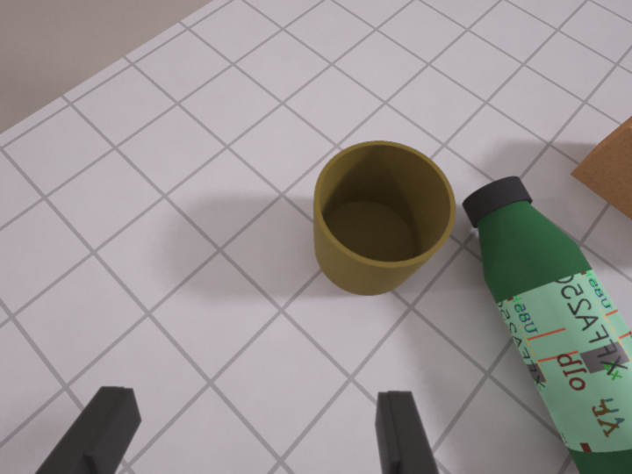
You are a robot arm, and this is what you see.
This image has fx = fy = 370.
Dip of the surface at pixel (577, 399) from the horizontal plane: 58 degrees
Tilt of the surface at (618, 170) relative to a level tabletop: 90 degrees
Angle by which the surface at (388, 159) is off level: 89 degrees
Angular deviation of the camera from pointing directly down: 22 degrees
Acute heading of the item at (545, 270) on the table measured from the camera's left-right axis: 73 degrees
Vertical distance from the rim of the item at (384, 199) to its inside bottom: 0.051 meters
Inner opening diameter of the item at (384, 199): 0.055 meters
